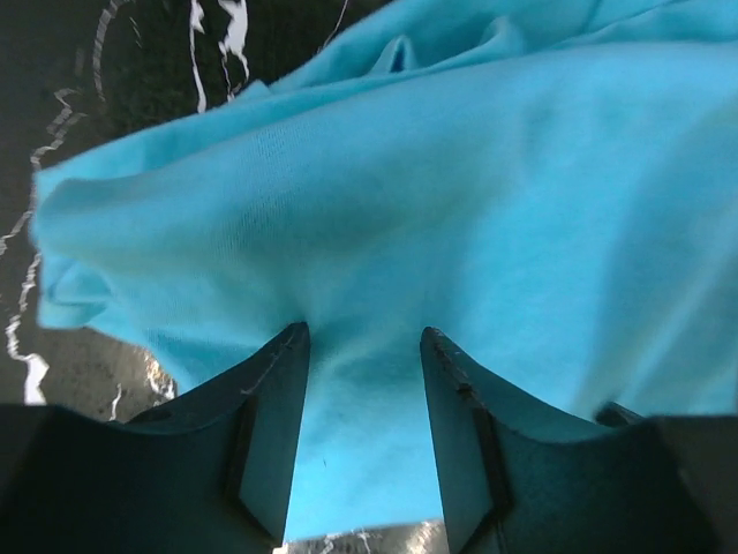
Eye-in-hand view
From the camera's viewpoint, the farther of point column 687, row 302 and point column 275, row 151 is point column 687, row 302.
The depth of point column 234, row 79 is 150 mm.
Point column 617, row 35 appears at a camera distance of 146 mm.
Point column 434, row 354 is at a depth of 129 mm.
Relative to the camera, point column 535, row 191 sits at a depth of 149 mm.
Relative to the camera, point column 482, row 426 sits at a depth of 79 mm.
